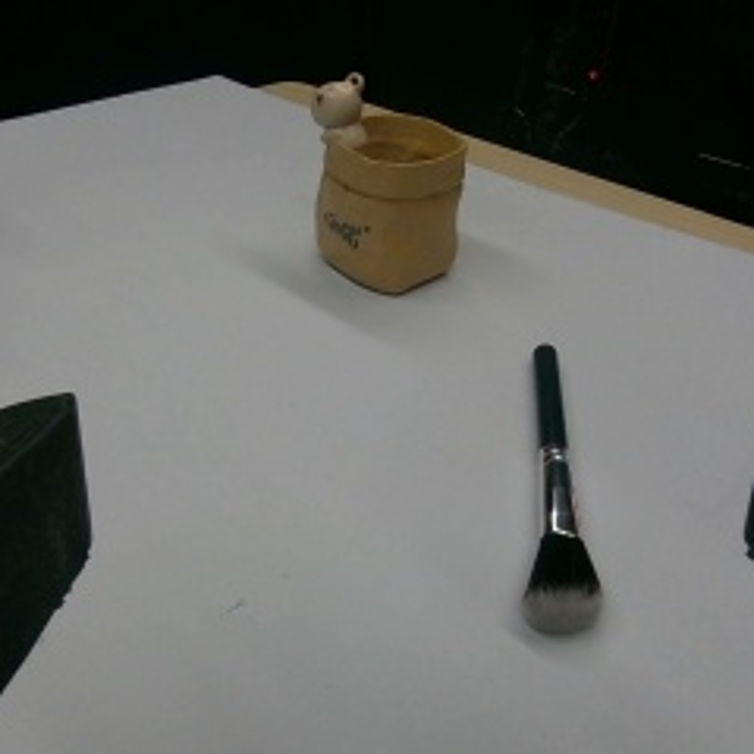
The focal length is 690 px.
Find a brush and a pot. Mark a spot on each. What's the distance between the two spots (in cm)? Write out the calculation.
Brush: at (551, 485), depth ≈ 26.1 cm
Pot: at (391, 196), depth ≈ 34.6 cm
Gap across the image ≈ 14.4 cm
Depth gap = 34.6 - 26.1 = 8.5 cm
Distance = √(gap across the image² + depth gap²) = √(14.4² + 8.5²) = 16.7 cm
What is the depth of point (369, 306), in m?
0.38
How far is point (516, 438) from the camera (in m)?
0.30
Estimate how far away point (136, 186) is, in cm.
49.8
